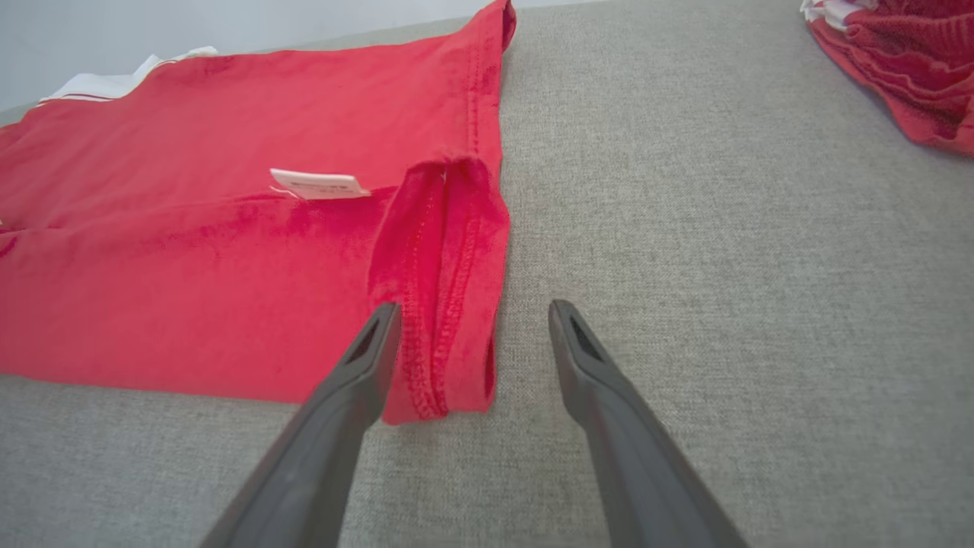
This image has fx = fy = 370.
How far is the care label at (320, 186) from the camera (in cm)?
14.3
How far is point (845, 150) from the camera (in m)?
0.154
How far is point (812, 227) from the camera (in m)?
0.135
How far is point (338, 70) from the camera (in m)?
0.249
